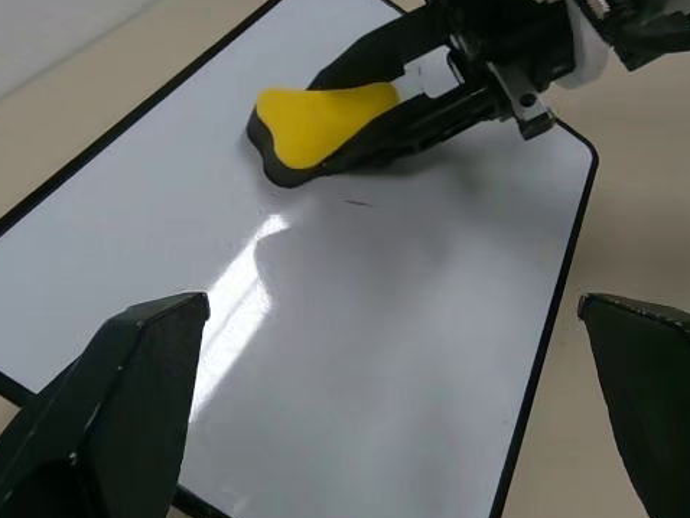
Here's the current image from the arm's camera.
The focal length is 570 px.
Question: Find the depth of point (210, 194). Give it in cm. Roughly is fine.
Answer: About 22 cm

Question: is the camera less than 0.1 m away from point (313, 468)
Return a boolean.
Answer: False

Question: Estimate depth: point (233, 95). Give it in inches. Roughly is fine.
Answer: About 10 in

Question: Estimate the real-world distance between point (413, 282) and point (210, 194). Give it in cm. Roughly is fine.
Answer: About 9 cm

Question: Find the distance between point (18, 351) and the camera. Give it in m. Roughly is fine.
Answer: About 0.16 m

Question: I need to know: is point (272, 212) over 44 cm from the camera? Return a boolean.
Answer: False

